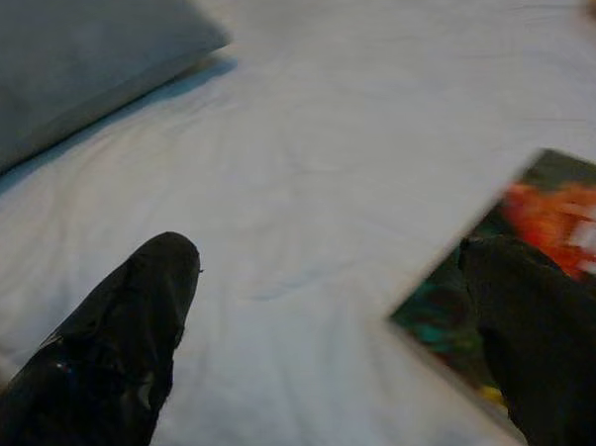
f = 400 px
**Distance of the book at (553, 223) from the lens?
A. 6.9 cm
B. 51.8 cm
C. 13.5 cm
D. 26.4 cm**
D.

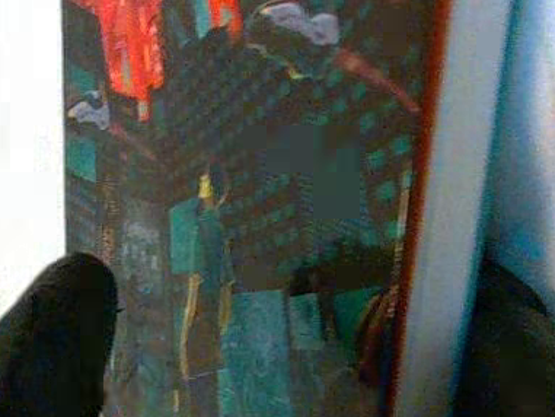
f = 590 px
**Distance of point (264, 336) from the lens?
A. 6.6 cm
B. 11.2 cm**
B.

